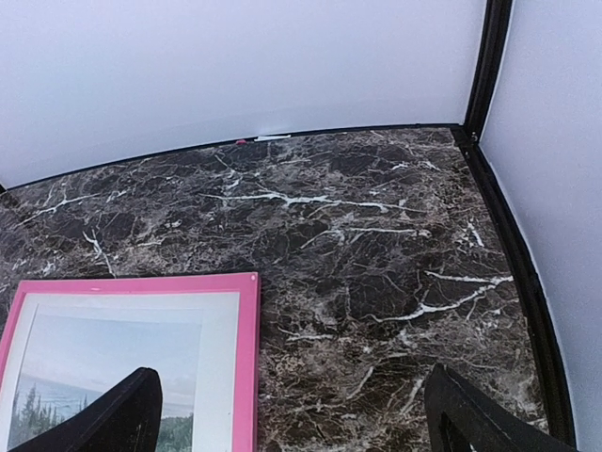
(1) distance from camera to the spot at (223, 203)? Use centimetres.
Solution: 47cm
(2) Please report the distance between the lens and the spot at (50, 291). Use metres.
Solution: 0.40m
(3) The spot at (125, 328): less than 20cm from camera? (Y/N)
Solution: N
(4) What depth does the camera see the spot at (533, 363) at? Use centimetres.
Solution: 26cm
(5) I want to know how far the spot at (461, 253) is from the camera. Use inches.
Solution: 14in
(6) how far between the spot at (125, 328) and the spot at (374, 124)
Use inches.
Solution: 20in
